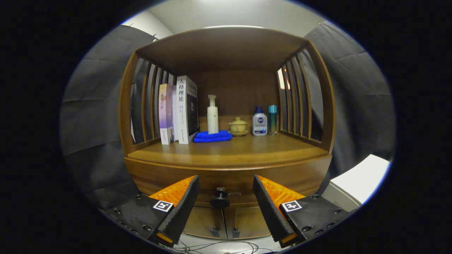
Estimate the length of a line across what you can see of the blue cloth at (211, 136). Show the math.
Actual size ≈ 12.9 cm
Opposite edges: (195, 137), (231, 135)
Apparent size = √((231 - 195)² + (137 - 135)²) = 36 px
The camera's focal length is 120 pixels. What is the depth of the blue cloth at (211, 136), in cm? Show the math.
Depth = focal length · actual size / apparent size = 120 · 12.9 / 36 = 43.0 cm
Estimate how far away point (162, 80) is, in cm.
39.5
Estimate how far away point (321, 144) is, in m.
0.241
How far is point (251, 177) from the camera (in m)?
0.208
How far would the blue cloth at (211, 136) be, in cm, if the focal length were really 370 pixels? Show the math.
Depth = focal length · actual size / apparent size = 370 · 12.9 / 36 = 132.6 cm
